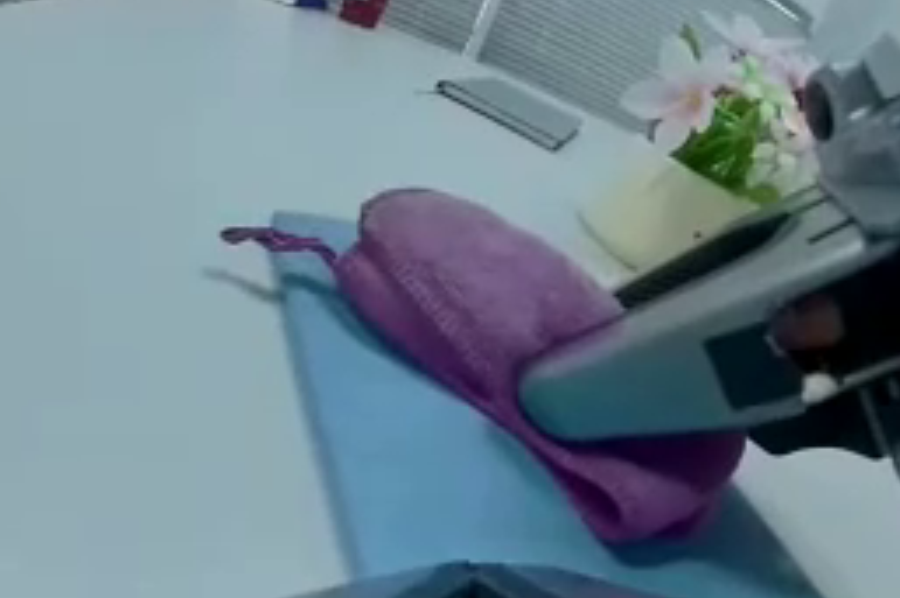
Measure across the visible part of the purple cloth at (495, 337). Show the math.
Real span ≈ 5.4 cm
Edges: (453, 390), (560, 256)
Span in pixels = √((560 - 453)² + (390 - 256)²) = 171 px
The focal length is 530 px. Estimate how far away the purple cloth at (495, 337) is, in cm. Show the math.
Distance = focal length × real span / span in pixels = 530 × 5.4 / 171 = 16.7 cm
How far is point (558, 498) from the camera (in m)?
0.15
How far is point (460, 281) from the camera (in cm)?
15.7
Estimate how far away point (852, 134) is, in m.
0.12
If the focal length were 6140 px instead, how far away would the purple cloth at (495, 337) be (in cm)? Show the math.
Distance = focal length × real span / span in pixels = 6140 × 5.4 / 171 = 193.9 cm
